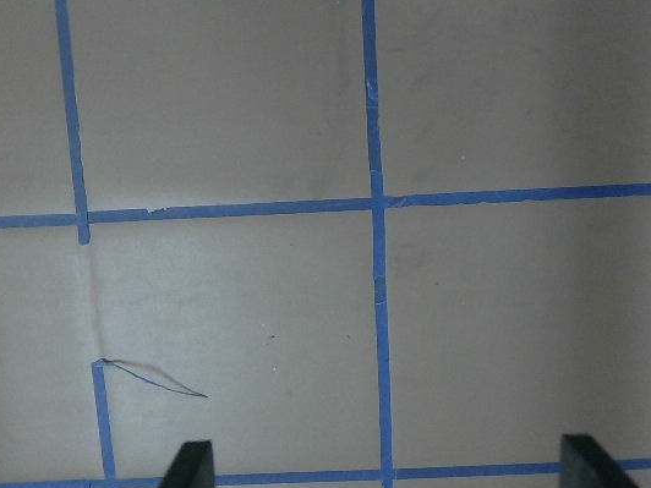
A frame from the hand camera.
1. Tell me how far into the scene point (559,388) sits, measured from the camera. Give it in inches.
19.0 inches
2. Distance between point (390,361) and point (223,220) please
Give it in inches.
7.3 inches
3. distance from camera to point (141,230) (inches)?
18.9 inches
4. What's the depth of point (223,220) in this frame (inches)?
18.7 inches
